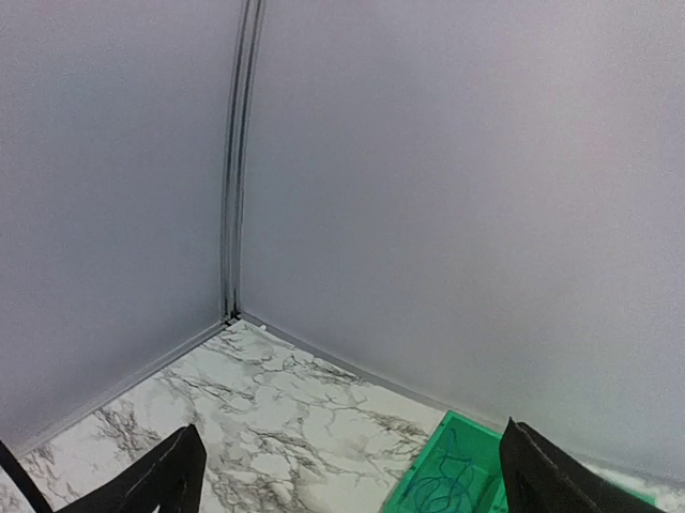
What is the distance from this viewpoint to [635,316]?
0.41m

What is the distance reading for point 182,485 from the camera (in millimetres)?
80

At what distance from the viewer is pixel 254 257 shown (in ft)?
2.32

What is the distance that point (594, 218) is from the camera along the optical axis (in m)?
0.40

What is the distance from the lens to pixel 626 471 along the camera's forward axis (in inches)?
17.65

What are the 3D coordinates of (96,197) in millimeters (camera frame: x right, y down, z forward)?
(-360, -95, 424)

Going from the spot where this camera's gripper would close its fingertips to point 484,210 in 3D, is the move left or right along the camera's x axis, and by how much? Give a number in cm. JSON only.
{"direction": "right", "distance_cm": 18.6}

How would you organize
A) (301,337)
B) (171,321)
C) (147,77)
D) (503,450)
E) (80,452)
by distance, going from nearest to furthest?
1. (503,450)
2. (80,452)
3. (147,77)
4. (171,321)
5. (301,337)

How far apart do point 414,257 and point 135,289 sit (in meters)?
0.47

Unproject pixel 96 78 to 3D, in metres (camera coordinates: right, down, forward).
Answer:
(-0.334, -0.245, 0.355)

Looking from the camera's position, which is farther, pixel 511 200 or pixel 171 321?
pixel 171 321

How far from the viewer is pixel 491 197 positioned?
464 millimetres

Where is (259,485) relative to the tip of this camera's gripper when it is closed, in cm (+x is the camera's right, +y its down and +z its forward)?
(-11.8, 23.6, 30.7)

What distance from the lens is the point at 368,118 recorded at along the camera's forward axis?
1.672ft

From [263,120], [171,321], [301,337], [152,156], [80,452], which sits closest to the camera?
[80,452]

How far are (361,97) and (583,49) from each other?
1.075 ft

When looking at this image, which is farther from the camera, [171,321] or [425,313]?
[171,321]

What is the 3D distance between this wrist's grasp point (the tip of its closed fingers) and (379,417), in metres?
0.49

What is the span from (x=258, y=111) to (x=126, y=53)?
26.3cm

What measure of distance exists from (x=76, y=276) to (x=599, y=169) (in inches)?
29.11

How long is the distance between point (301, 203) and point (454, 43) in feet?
1.18

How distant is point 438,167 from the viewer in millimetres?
487

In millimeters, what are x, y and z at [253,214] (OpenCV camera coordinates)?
(-185, -95, 674)

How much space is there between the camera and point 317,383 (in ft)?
1.96

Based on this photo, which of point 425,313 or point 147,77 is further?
point 425,313

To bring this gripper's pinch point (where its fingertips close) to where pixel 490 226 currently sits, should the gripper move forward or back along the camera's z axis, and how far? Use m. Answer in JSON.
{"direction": "forward", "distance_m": 0.384}

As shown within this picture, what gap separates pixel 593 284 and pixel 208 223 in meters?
0.66
